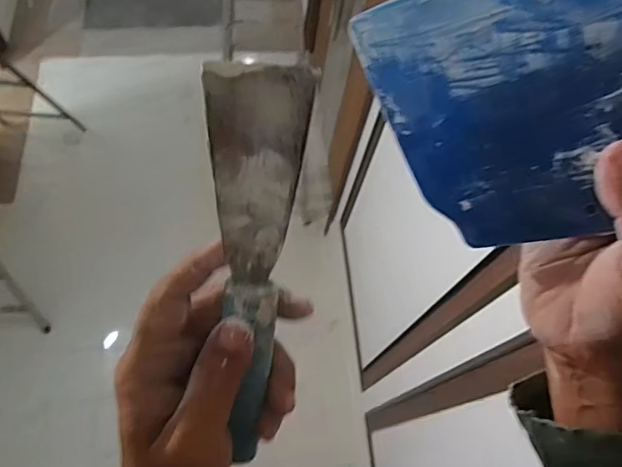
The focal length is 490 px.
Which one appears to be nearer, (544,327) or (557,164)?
(557,164)

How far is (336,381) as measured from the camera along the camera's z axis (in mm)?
2613

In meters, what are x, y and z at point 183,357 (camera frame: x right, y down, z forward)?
(-0.060, 0.059, 0.223)

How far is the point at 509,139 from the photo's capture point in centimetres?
24.1

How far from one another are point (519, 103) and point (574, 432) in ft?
0.571

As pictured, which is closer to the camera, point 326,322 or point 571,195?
point 571,195

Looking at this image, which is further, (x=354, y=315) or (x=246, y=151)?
(x=354, y=315)

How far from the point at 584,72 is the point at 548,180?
0.047 metres

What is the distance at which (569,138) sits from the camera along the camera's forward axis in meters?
0.230

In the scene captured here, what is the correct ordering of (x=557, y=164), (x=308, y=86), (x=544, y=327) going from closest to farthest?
(x=308, y=86), (x=557, y=164), (x=544, y=327)

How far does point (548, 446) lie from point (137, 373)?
0.240 metres

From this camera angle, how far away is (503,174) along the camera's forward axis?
0.247m

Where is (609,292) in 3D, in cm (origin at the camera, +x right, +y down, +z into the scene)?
(12.4, 2.5, 22.2)

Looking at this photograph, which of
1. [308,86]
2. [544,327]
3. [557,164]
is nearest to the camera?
[308,86]

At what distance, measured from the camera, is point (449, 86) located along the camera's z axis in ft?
0.802

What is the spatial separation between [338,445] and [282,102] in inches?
100.88

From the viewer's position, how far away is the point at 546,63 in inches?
8.88

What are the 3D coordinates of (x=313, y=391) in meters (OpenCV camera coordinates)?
(0.007, 0.850, 2.625)

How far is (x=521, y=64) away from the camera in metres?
0.229

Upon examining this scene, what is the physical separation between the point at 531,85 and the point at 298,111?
0.356ft

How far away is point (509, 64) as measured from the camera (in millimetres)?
231

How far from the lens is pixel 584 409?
270 millimetres

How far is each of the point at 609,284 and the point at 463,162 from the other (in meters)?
0.082
